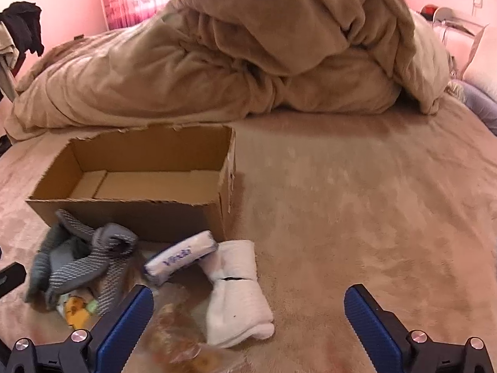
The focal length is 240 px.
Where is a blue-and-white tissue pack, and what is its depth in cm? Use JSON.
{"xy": [181, 258], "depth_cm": 16.1}
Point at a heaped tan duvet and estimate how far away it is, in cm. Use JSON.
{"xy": [252, 61], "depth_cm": 33.9}
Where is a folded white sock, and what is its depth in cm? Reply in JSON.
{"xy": [237, 297], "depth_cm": 17.4}
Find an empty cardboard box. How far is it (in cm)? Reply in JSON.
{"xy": [129, 212], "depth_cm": 19.6}
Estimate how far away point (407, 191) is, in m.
0.279
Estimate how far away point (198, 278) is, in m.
0.216
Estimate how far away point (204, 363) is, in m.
0.168
